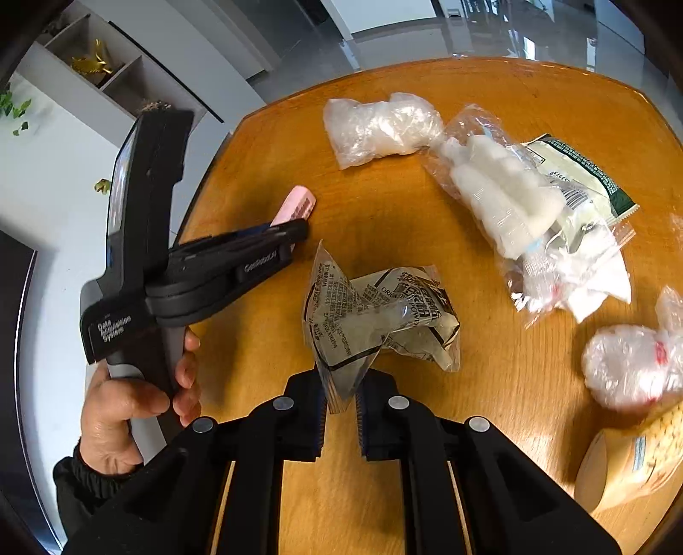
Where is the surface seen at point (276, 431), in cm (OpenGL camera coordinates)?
(-1.9, -4.0, -6.5)

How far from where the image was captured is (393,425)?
71mm

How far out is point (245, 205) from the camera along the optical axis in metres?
0.27

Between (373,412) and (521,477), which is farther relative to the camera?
(373,412)

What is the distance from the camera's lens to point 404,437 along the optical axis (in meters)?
0.06

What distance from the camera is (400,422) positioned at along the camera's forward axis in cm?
7.0

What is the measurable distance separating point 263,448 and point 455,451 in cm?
5.5

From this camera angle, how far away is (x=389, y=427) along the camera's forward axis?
0.231ft

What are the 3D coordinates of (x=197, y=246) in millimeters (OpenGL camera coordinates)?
(-83, 25, -133)

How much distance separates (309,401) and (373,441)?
0.086 feet

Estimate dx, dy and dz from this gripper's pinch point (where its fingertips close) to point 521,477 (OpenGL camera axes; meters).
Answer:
(0.045, -0.011, 0.087)

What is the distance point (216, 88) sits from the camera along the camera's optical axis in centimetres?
88.7

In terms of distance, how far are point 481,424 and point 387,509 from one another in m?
0.12

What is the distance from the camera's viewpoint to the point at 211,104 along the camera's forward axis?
2.942ft

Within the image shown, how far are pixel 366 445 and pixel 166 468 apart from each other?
5.7 centimetres

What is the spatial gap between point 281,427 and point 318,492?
134mm

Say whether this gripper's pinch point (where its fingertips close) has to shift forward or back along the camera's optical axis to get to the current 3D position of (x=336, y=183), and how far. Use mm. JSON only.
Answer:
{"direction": "forward", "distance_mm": 90}

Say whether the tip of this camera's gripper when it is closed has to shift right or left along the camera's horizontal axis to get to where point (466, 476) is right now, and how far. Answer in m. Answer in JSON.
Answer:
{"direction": "right", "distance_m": 0.033}

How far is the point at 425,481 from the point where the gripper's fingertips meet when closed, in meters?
0.09

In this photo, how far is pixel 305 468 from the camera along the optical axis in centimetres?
15.9

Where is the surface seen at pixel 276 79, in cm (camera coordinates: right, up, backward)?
(-48.8, 156.2, -144.3)

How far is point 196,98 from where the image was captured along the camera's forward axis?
2.700ft

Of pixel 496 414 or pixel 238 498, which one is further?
pixel 496 414

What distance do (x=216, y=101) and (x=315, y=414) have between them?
4.581 ft

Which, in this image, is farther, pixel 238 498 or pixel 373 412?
pixel 373 412

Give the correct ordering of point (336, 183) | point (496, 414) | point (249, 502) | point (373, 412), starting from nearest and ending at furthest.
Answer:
point (249, 502) → point (373, 412) → point (496, 414) → point (336, 183)

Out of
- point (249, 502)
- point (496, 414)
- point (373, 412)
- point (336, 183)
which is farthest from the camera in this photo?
point (336, 183)
